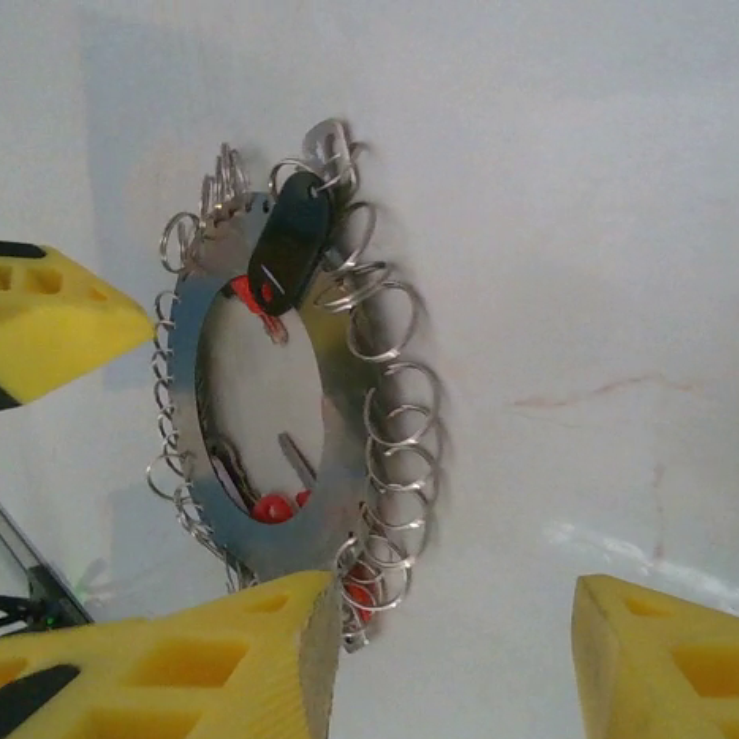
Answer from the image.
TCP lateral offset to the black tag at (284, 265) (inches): left: 2
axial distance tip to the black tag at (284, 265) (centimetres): 11
